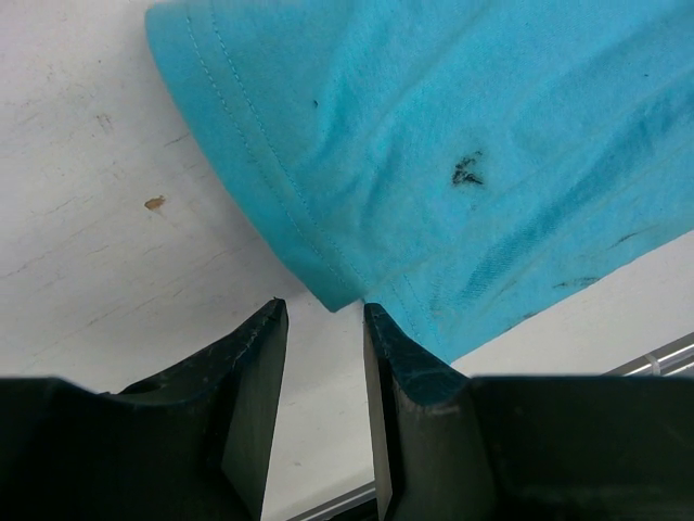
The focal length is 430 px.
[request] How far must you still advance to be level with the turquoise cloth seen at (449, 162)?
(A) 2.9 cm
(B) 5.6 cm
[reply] A
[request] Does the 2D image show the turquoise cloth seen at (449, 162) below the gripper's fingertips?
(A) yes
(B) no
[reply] B
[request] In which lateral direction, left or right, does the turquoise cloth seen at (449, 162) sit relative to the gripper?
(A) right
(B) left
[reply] A
